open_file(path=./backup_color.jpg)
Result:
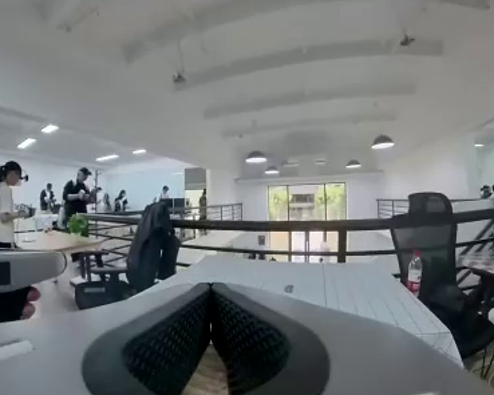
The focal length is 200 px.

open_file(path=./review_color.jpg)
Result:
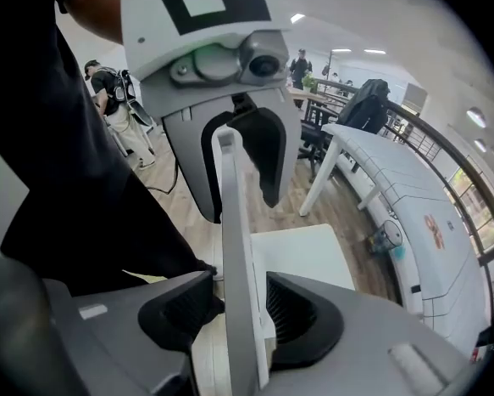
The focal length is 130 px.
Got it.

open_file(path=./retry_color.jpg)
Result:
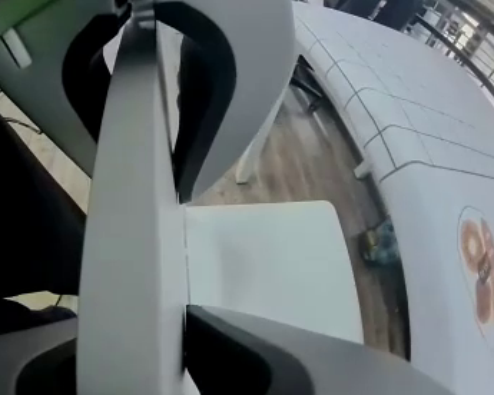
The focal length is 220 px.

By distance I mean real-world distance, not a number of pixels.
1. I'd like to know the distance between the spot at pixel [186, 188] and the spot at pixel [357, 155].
about 5 feet
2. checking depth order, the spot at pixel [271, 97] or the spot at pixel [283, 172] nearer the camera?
the spot at pixel [271, 97]
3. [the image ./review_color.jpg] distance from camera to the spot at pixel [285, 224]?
about 3 feet
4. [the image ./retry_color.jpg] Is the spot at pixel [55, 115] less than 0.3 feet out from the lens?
yes
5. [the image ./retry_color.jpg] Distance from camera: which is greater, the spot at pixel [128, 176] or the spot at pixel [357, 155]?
the spot at pixel [357, 155]
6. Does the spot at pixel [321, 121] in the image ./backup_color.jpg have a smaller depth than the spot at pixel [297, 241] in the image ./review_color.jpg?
no
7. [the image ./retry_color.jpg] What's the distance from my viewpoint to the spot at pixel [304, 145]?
about 4 feet
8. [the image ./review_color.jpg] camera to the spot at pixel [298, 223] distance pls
about 3 feet
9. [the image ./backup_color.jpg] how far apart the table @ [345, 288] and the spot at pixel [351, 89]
about 14 feet
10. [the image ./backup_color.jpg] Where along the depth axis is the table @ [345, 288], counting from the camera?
about 3 feet
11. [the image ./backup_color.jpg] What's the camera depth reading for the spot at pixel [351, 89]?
about 12 feet
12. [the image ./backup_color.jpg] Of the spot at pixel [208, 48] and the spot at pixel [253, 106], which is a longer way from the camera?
the spot at pixel [253, 106]
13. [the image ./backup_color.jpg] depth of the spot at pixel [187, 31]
about 7 feet
